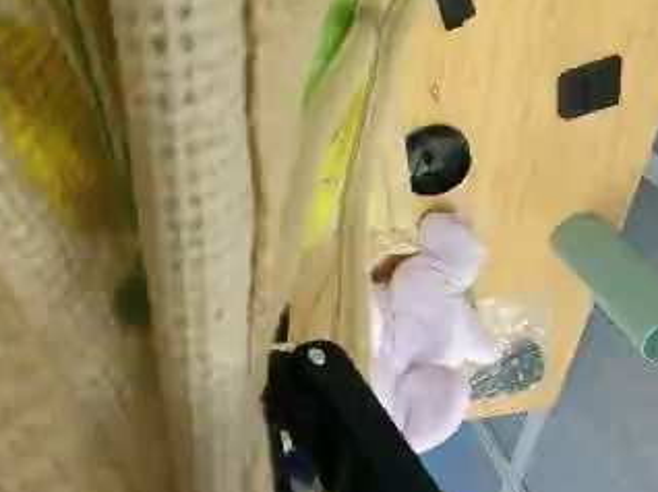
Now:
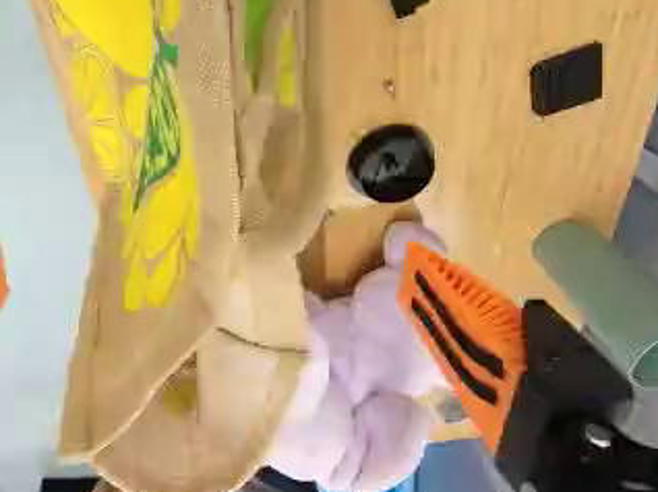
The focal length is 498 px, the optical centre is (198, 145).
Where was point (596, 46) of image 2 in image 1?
[616, 59]
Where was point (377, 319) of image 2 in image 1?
[414, 298]
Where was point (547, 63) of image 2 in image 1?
[572, 72]
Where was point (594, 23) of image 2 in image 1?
[615, 39]
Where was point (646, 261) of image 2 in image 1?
[651, 252]
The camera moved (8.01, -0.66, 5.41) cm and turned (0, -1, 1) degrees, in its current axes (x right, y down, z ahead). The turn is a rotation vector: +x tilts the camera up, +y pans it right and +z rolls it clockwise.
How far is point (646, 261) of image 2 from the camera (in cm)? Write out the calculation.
In image 1: (651, 252)
Lens distortion: too large to triangulate
Depth ≈ 58.7 cm
